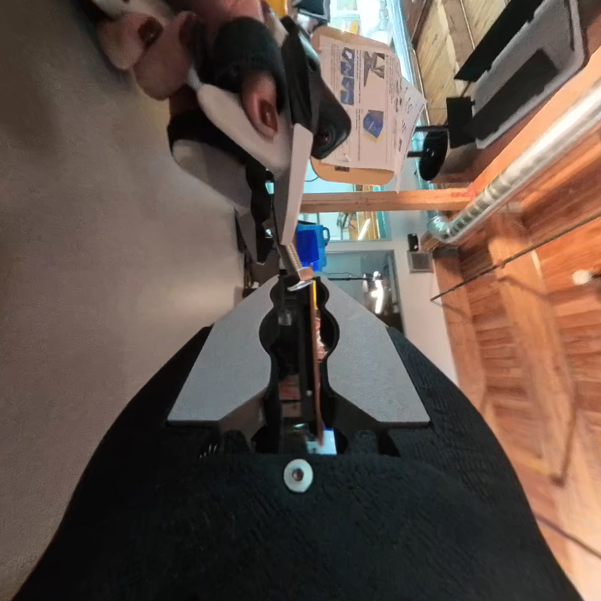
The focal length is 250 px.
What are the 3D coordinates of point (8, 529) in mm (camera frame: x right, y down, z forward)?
(-107, 84, 93)

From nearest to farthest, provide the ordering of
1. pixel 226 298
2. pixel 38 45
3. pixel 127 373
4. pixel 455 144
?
pixel 38 45 → pixel 127 373 → pixel 226 298 → pixel 455 144

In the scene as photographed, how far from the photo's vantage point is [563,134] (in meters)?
1.776

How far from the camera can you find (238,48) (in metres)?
0.118

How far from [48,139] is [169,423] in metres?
0.139

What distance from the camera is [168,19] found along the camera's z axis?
0.416ft

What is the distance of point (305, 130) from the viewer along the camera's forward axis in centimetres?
13.7

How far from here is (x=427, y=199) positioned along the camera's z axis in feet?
9.859

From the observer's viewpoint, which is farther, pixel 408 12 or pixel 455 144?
pixel 408 12

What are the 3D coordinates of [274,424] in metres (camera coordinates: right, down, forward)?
(-0.069, 0.331, 0.674)

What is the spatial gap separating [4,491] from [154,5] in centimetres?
21.8

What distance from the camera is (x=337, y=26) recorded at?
431.1 centimetres

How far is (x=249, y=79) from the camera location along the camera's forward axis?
122mm

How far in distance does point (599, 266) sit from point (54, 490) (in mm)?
3513

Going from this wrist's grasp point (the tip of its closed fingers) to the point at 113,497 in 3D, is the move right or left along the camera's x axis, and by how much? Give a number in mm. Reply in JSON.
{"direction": "left", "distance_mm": 37}

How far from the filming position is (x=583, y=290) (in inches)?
93.37

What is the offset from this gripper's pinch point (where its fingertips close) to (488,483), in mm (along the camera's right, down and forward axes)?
(39, 51, -101)

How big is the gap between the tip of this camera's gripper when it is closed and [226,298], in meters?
0.256

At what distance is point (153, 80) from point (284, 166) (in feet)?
0.266

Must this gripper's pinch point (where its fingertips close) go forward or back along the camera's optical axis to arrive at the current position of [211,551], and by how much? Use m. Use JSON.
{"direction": "back", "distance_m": 0.112}

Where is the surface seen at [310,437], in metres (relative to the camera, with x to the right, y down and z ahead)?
(0.129, 1.784, 3.293)

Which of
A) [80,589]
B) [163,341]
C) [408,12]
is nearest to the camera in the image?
[80,589]

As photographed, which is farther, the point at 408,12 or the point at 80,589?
the point at 408,12

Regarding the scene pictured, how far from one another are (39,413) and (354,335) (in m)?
0.134

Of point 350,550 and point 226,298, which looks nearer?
point 350,550

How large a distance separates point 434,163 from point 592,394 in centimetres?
257.4

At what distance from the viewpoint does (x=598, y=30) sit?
179.3 cm
